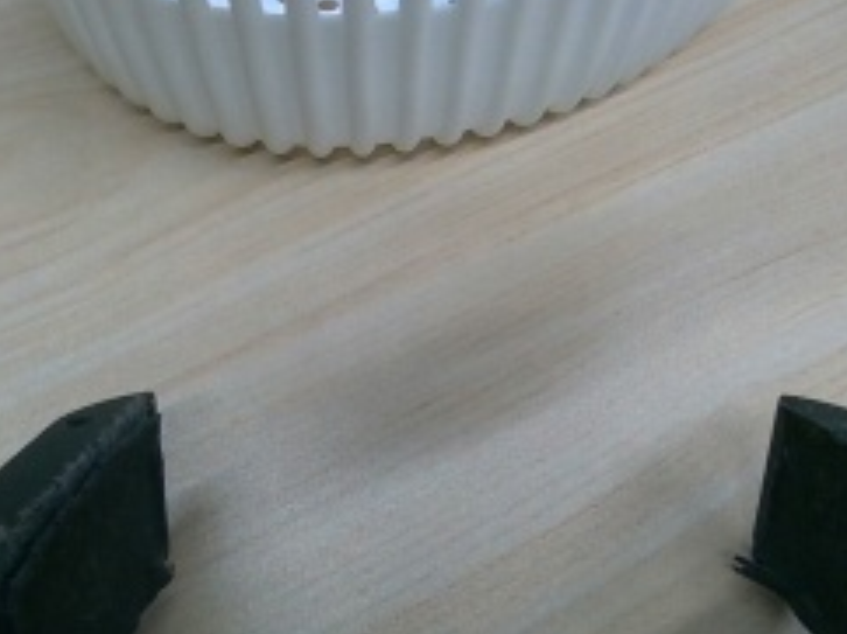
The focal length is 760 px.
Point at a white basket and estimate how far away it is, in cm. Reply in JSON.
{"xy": [316, 57], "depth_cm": 12.0}
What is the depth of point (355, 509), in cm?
11.3
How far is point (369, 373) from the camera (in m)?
0.124
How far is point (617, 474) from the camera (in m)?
0.115
